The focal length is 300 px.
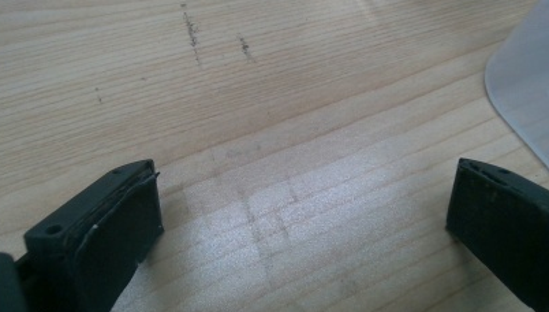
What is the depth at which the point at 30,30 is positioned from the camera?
13.3cm

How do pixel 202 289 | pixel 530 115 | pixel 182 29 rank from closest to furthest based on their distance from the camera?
1. pixel 202 289
2. pixel 530 115
3. pixel 182 29

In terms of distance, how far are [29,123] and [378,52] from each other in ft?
0.483

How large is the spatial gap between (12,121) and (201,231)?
8.9 cm

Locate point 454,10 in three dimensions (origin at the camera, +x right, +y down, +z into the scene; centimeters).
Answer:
(8.7, -7.1, 14.3)

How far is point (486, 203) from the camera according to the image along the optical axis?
0.240 ft

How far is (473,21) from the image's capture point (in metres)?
0.140

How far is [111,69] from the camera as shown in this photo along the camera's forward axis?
0.409 feet

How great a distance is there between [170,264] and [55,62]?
10.3 centimetres

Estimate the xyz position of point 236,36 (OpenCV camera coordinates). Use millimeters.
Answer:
(-17, -55, 134)

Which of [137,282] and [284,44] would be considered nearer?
[137,282]

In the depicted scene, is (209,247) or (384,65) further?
(384,65)

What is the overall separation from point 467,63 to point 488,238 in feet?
0.288

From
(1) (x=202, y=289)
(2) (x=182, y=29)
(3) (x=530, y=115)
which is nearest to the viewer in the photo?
(1) (x=202, y=289)

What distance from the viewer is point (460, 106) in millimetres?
119

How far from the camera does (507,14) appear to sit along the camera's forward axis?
0.143 metres

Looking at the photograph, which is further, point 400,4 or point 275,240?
point 400,4

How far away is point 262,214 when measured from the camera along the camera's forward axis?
0.099 metres

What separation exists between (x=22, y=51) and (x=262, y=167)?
0.396 ft

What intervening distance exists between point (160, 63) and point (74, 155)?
0.050 metres

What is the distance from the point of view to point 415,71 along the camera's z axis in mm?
127

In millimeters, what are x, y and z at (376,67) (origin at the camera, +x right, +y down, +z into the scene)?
(44, -38, 127)

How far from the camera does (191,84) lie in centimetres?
12.2
